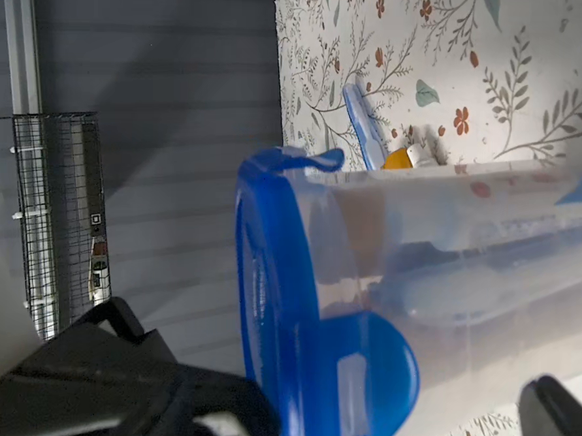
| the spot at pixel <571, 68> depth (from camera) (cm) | 17.2 |
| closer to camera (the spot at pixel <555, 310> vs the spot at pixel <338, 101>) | spot at pixel <555, 310> |
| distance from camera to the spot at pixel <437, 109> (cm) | 28.1 |
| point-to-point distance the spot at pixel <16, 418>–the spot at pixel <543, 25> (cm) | 23.1 |
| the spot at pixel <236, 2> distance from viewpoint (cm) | 75.0 |
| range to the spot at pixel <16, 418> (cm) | 12.6 |
